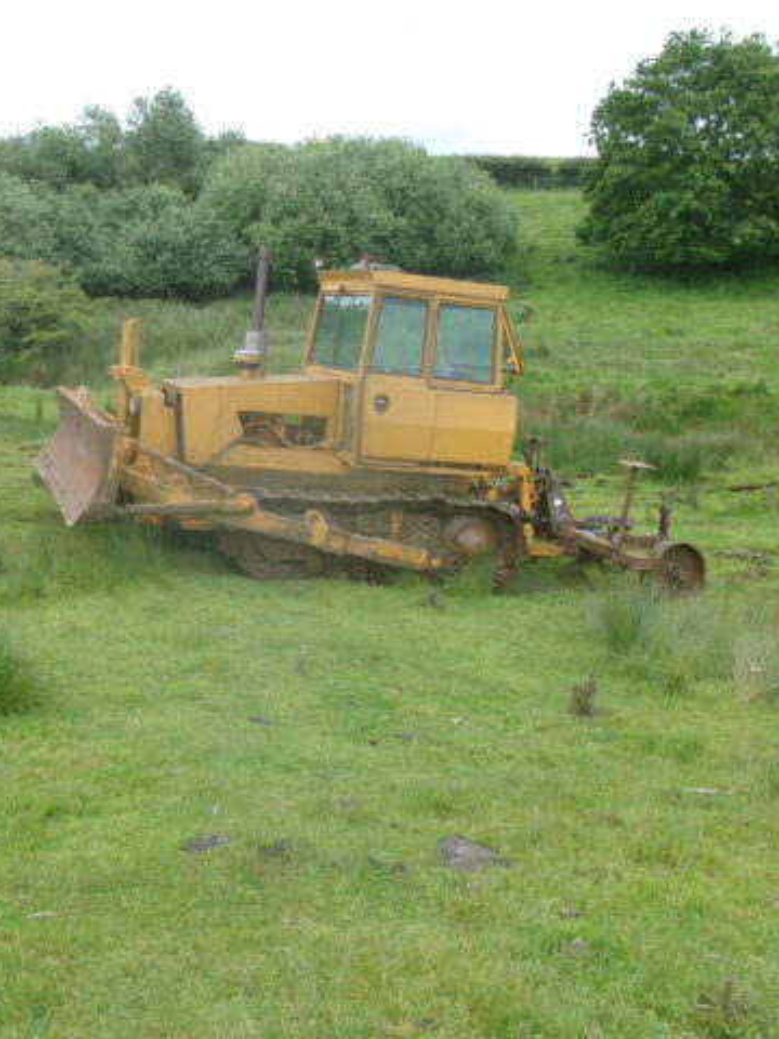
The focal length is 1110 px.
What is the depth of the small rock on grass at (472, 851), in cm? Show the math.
Edge pixels: (437, 848), (499, 861)
True size: about 27.4 cm
Apparent size = sqrt((499 - 437)^2 + (861 - 848)^2) = 63 px
Distance from the camera = focal length * true size / apparent size = 1110 * 27.4 / 63 = 482.8 cm
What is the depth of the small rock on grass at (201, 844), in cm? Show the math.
Edge pixels: (180, 849), (227, 838)
True size: about 19.9 cm
Apparent size = sqrt((227 - 180)^2 + (849 - 838)^2) = 48 px
Distance from the camera = focal length * true size / apparent size = 1110 * 19.9 / 48 = 460.2 cm
